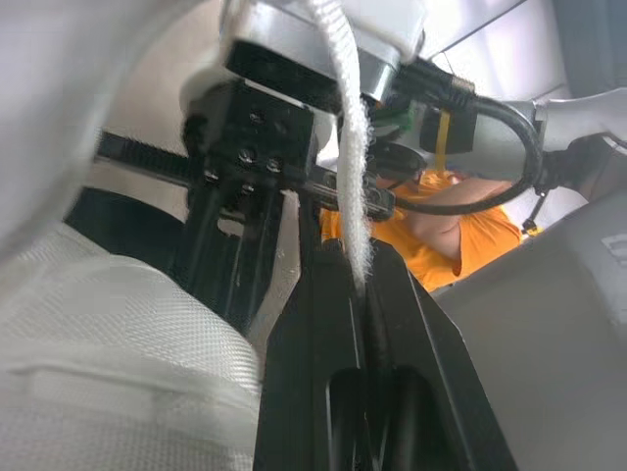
The photo places the surface at x=339, y=270 at a depth of 7.2 cm.
The distance between the lens and the surface at x=390, y=68 is 9.1 cm.
Measured in 3D, the distance from the surface at x=486, y=150 to the surface at x=237, y=96 is 23.0 cm.
The distance from the camera to the surface at x=207, y=431 is 7.7 cm.
The surface at x=237, y=96 is at a depth of 12.8 cm.
The surface at x=232, y=260 sits 13.2 cm from the camera.
The distance from the camera to the surface at x=591, y=140 is 27.5 cm.
The depth at the surface at x=486, y=150 is 29.5 cm.
